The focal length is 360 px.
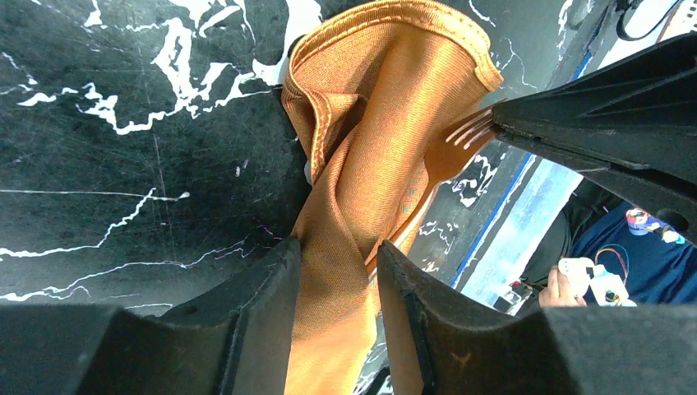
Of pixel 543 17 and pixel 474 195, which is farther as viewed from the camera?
pixel 474 195

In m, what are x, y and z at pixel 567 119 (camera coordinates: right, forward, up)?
(0.092, 0.143, 0.033)

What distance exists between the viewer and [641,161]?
122 millimetres

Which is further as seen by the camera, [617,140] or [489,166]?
[489,166]

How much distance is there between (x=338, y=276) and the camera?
0.141 m

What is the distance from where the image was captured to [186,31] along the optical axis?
0.083m

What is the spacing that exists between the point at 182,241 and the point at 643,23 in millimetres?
530

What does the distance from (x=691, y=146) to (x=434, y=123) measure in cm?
7.8

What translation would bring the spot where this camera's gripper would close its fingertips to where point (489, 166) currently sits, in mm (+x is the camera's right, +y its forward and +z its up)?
(120, 133, 45)

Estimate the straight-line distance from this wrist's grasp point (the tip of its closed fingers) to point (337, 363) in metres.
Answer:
0.085

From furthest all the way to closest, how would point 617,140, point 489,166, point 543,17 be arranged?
1. point 489,166
2. point 543,17
3. point 617,140

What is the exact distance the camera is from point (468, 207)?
0.968 feet

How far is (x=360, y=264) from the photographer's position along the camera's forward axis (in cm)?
14.0

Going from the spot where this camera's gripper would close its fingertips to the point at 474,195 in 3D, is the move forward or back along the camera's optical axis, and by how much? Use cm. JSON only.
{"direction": "forward", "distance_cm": 14.1}

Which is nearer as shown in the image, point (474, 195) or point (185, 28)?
point (185, 28)

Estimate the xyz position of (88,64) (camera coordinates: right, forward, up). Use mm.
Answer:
(-53, 73, 28)

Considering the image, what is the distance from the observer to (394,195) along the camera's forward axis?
133mm

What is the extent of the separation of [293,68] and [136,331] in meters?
0.087

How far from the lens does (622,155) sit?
12.7 centimetres

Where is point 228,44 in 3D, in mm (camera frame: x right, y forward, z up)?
(-29, 91, 40)

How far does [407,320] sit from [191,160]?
0.072 m

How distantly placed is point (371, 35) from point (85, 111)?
0.271 feet

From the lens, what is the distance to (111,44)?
74mm

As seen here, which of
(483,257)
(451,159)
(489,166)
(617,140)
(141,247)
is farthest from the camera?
(483,257)

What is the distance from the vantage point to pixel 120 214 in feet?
0.306

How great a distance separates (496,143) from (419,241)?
9.5 cm

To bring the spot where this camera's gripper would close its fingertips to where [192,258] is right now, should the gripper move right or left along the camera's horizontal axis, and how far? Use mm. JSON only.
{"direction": "left", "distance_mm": 47}
